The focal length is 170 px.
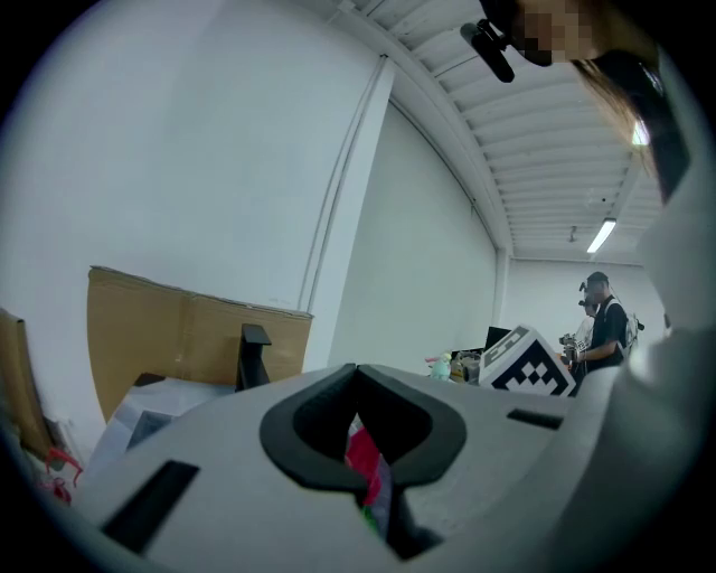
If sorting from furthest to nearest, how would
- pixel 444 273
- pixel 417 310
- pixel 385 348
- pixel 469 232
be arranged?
pixel 469 232 > pixel 444 273 > pixel 417 310 > pixel 385 348

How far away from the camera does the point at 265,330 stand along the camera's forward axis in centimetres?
39.4

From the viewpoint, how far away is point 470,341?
7.054 feet

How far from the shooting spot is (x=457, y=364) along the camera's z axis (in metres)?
1.669

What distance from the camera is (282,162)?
42.2 centimetres

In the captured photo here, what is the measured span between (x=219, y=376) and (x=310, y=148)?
72.7 cm

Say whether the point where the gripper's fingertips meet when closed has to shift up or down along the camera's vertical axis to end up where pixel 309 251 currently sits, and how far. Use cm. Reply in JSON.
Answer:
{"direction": "up", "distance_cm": 15.0}

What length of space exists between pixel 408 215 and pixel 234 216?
1014mm

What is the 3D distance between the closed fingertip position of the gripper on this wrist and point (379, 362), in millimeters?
984

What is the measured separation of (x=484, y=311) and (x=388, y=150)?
9.746 feet

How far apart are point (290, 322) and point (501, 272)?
4251 mm

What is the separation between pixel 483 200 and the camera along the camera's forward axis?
6.397ft

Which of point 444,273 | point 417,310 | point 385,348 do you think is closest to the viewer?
point 385,348

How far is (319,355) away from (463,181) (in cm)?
240.5

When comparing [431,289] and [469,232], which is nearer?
[431,289]

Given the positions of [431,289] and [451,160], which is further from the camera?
[451,160]

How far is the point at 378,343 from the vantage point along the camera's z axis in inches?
37.76

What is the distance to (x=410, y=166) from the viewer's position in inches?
42.22

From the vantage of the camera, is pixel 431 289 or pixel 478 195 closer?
pixel 431 289

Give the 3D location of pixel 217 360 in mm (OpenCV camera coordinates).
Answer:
(-338, 189, 319)

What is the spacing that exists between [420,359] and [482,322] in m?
2.092

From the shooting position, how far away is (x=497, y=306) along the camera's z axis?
293.5 centimetres

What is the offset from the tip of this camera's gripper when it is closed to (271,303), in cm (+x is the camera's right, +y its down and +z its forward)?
(-24.3, 0.4, 32.3)

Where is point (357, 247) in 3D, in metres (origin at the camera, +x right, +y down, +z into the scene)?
(0.004, -0.177, 0.829)

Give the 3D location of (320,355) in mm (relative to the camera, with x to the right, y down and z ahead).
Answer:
(-114, 228, 502)

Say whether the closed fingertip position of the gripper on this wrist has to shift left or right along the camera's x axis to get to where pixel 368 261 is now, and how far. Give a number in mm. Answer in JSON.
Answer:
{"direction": "right", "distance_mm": 55}

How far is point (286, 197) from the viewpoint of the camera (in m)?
0.442
